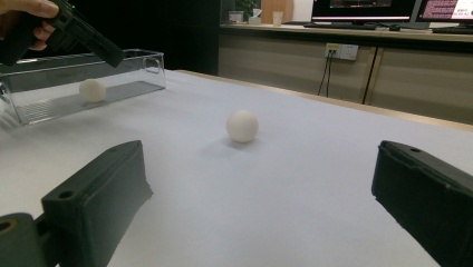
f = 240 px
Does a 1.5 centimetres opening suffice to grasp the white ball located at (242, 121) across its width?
no
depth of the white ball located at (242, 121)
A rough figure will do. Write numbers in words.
twenty-eight centimetres
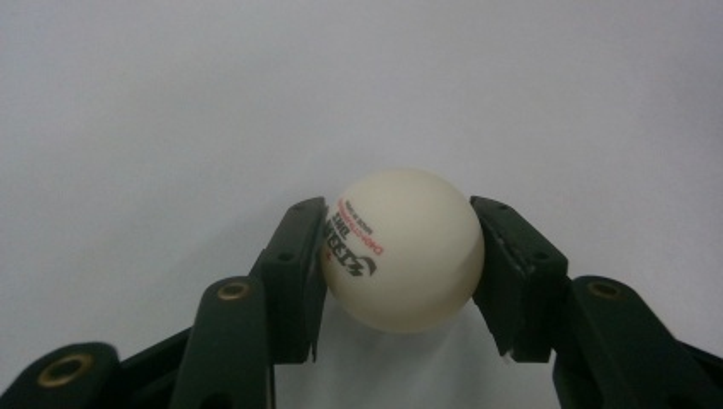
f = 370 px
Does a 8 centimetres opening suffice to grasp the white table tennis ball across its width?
yes
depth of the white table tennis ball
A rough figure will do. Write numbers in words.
six centimetres
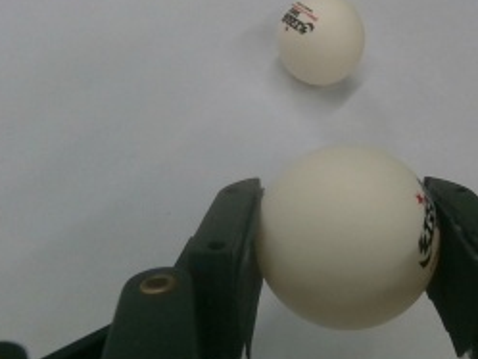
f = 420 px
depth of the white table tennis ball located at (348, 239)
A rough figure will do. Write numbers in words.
seven centimetres
